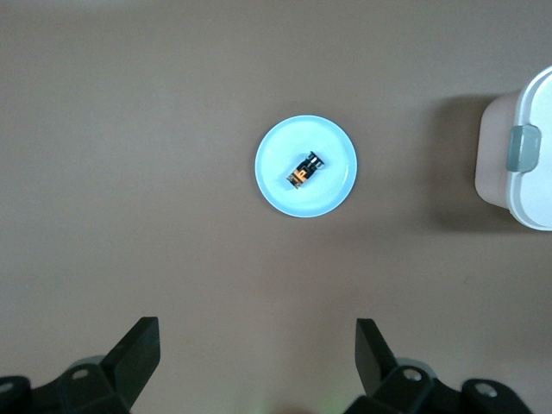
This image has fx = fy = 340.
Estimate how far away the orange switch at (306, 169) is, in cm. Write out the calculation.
Physical size ≈ 6.7 cm
Opposite edges: (293, 184), (318, 157)
Size in the image = √((318 - 293)² + (184 - 157)²) = 37 px
Distance from the camera = focal length · physical size / size in the image = 340 · 6.7 / 37 = 61.6 cm
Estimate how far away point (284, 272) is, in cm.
66.3
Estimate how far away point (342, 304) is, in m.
0.674
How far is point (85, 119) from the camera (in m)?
0.619
